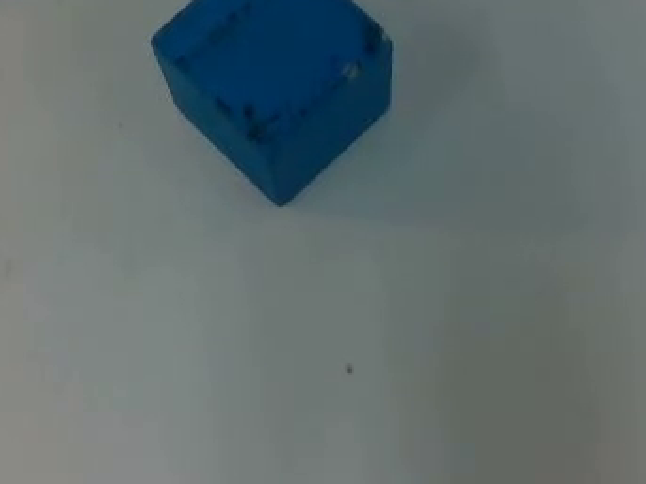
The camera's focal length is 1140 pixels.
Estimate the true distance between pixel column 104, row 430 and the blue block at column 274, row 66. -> 121 millimetres.
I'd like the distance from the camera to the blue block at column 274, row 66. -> 326 millimetres.
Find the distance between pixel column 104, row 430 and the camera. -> 348 millimetres.
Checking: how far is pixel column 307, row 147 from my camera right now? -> 343 millimetres.
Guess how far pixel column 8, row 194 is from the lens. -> 373 millimetres.
